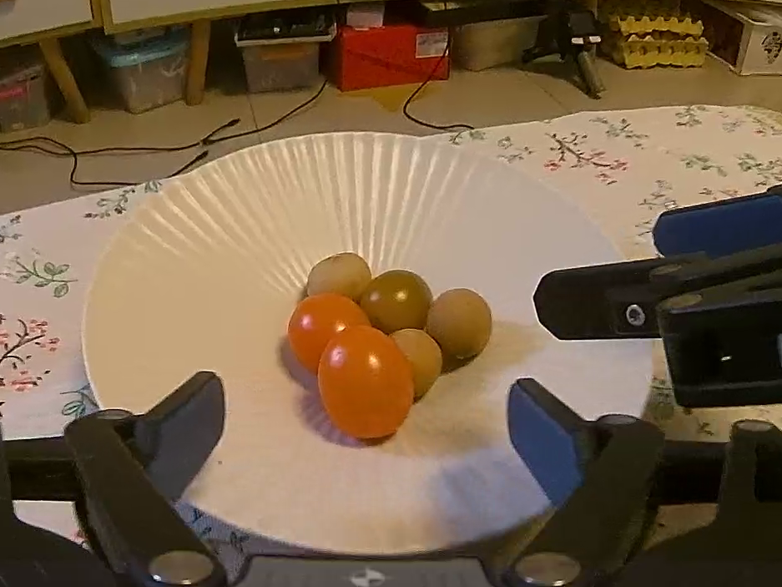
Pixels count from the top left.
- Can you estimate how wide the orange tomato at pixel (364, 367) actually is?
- 1.2 inches
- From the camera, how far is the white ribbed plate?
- 9.8 inches
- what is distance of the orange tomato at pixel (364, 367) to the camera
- 7.8 inches
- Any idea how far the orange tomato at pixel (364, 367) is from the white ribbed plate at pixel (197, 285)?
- 3.5 inches
